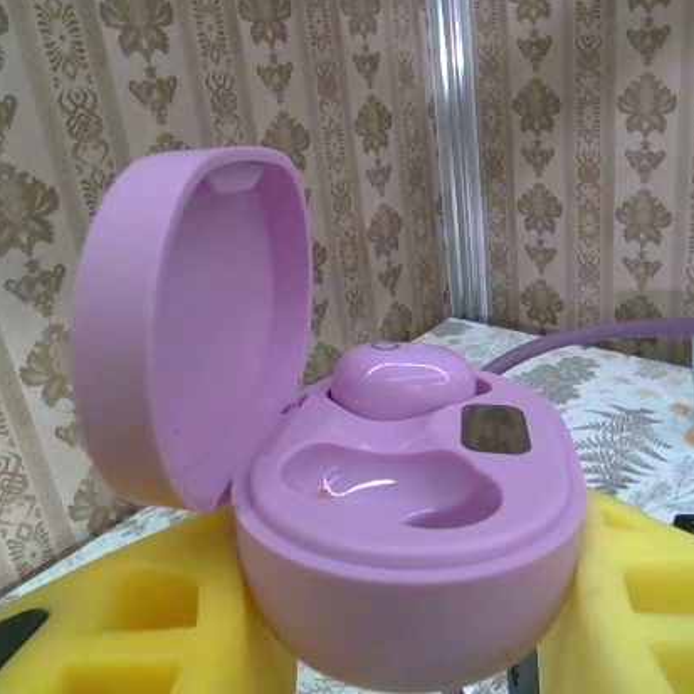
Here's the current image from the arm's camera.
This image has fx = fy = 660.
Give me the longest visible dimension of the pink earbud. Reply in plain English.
My estimate is 21 mm.
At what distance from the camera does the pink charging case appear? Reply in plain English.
I'd say 79 mm.
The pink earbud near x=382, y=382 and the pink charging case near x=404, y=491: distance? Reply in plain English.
About 18 mm.
